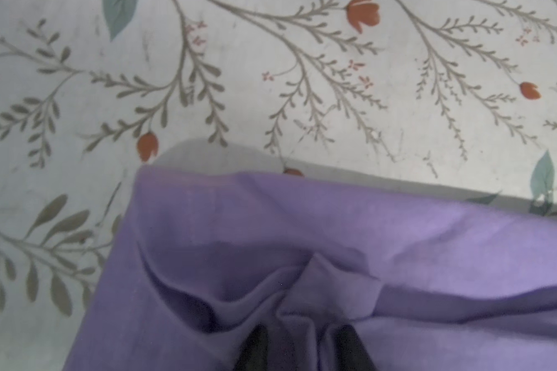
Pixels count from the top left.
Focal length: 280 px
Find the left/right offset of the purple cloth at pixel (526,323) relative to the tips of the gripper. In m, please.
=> Right 0.083 m
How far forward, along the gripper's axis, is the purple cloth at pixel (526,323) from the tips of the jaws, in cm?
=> ~0.8 cm
